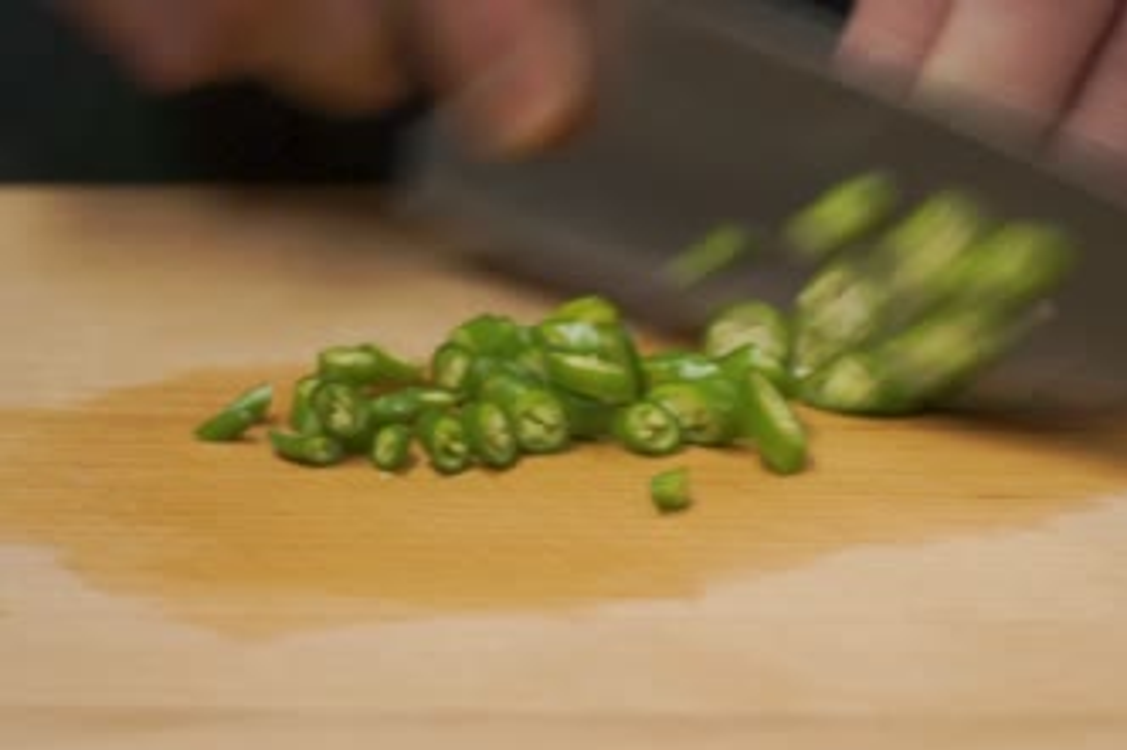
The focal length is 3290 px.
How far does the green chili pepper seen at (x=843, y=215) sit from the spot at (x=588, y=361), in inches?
~1.6 in.
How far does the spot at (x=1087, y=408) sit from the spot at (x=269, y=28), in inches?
~5.4 in.
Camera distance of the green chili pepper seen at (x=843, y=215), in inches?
~17.7 in.
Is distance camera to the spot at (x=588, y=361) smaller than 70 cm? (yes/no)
Yes.
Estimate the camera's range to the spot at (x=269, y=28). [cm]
~48.8 cm.
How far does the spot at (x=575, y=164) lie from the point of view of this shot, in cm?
~47.9 cm.
